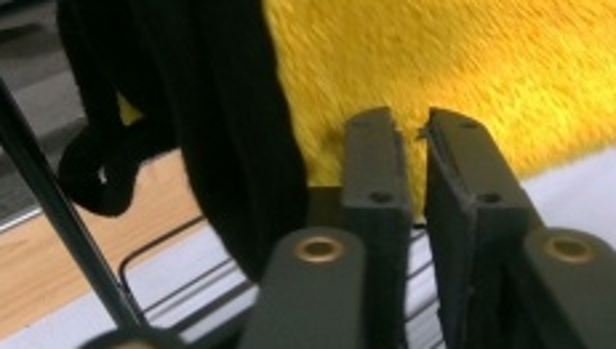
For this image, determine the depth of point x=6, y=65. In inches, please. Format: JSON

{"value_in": 61.2}

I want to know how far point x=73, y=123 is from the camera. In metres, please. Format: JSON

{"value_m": 1.386}

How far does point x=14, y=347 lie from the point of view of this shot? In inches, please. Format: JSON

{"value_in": 13.3}

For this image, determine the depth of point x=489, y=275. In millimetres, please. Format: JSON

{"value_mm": 76}

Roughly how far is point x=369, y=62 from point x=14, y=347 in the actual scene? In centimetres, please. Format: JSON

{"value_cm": 30.4}

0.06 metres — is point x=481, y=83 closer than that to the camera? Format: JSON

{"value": false}

